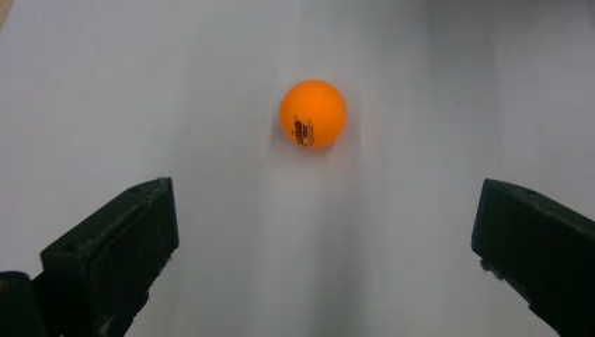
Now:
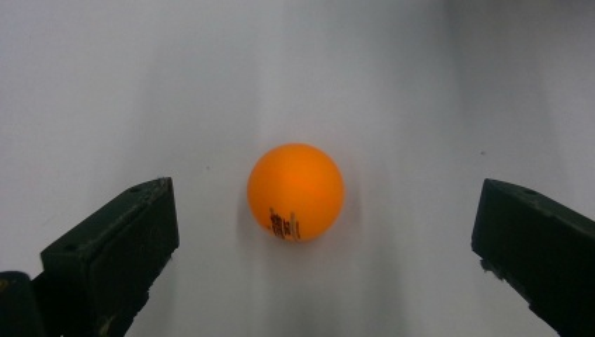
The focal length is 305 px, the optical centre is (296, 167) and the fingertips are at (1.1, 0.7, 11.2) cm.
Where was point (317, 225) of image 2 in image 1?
[327, 133]
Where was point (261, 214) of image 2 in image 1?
[288, 122]
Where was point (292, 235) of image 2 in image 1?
[308, 137]
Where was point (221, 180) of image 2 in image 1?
[259, 112]
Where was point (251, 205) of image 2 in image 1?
[281, 118]
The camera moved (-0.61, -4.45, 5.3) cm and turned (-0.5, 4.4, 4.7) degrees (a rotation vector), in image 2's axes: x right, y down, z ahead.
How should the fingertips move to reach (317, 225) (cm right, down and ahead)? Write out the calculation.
Same point in image 1: (327, 133)
Lens distortion: small
With the camera's turn undone = (327, 133) rotated by (0.5, -4.4, -4.7) degrees = (301, 129)
Shift in y = 129 - 225 = -96 px
Pixels from centre = 129 - 167 = -38 px
Depth = (focal length * move down - pixels from centre * move ahead) / shift = (305 * (-4.45) - (-38) * 5.3) / (-96) = (-1357.25 - (-201.4)) / (-96) = -1155.85 / (-96) = 12.0 cm
Right of the camera = (x - centre x) * depth / focal length = (317 - 296) * 12.0 / 305 = 0.8 cm
Down from the camera = (y - centre y) * depth / focal length = (225 - 167) * 12.0 / 305 = 2.3 cm
From the fingertips = (right, down, depth) - fingertips = (0.8, 2.3, 12.0) - (1.1, 0.7, 11.2) = (-0.3, 1.6, 0.8) cm
If I closed now, would that point be between the fingertips? no
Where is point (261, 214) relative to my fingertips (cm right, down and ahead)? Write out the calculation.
Same point in image 1: (288, 122)
Lens distortion: small
With the camera's turn undone = (288, 122) rotated by (0.5, -4.4, -4.7) degrees = (261, 121)
Shift in y = 121 - 214 = -93 px
Pixels from centre = 121 - 167 = -46 px
Depth = (focal length * move down - pixels from centre * move ahead) / shift = (305 * (-4.45) - (-46) * 5.3) / (-93) = (-1357.25 - (-243.8)) / (-93) = -1113.45 / (-93) = 12.0 cm
Right of the camera = (x - centre x) * depth / focal length = (261 - 296) * 12.0 / 305 = -1.4 cm
Down from the camera = (y - centre y) * depth / focal length = (214 - 167) * 12.0 / 305 = 1.8 cm
From the fingertips = (right, down, depth) - fingertips = (-1.4, 1.8, 12.0) - (1.1, 0.7, 11.2) = (-2.5, 1.1, 0.8) cm
If I closed now, would that point be between the fingertips? maybe
